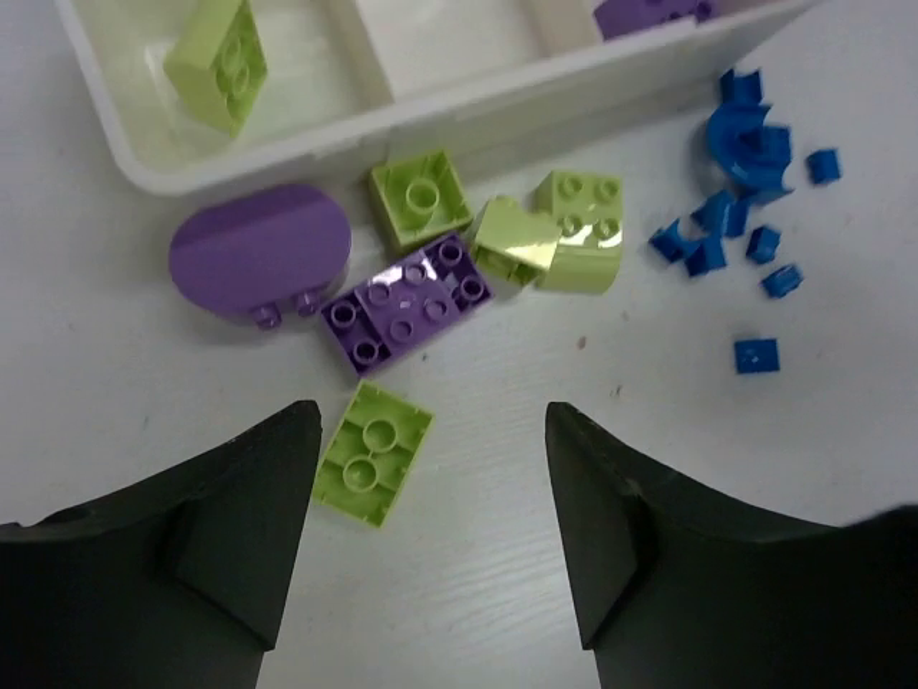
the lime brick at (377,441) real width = 0.032 metres
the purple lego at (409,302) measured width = 0.031 metres
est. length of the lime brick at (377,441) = 0.046 metres
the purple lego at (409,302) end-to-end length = 0.062 metres
